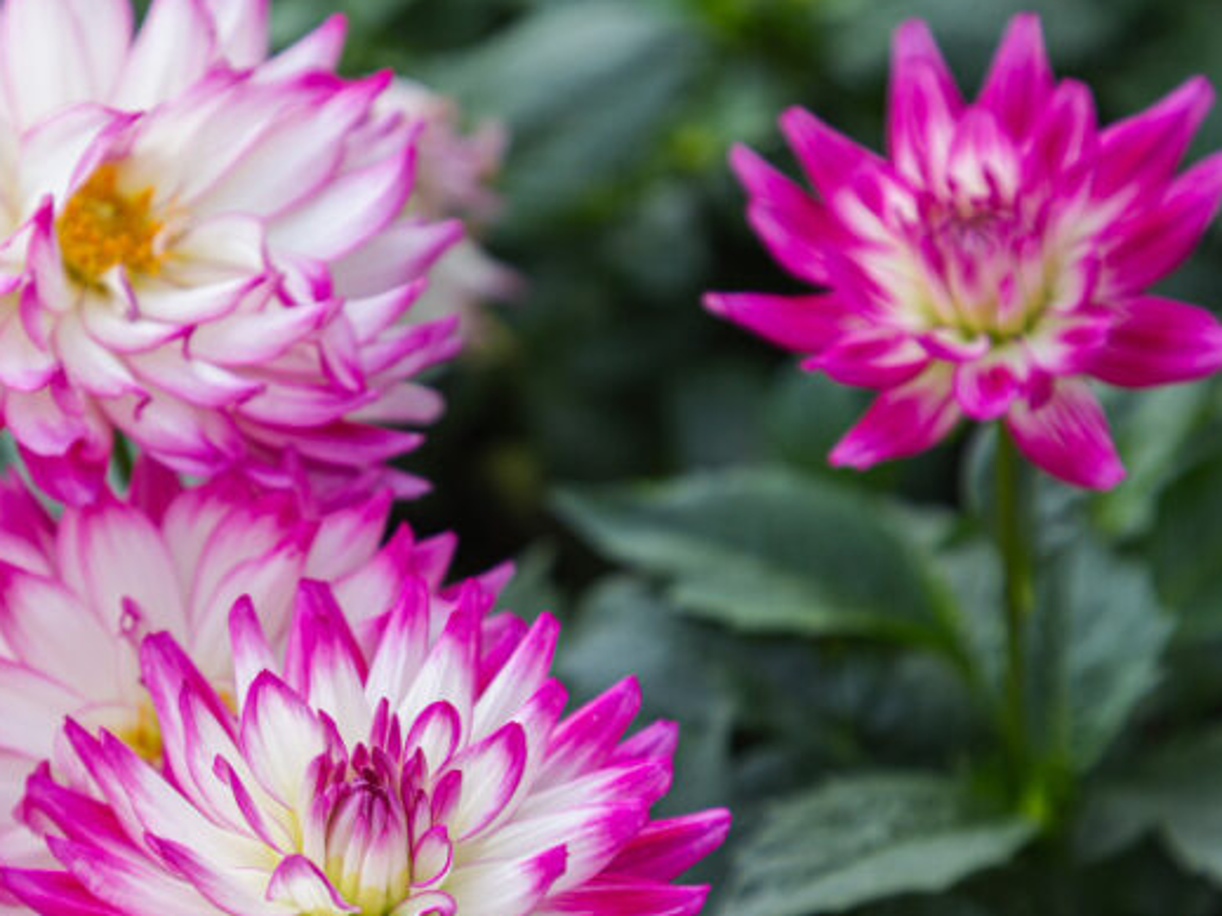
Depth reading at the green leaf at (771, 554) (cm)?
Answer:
44.9 centimeters
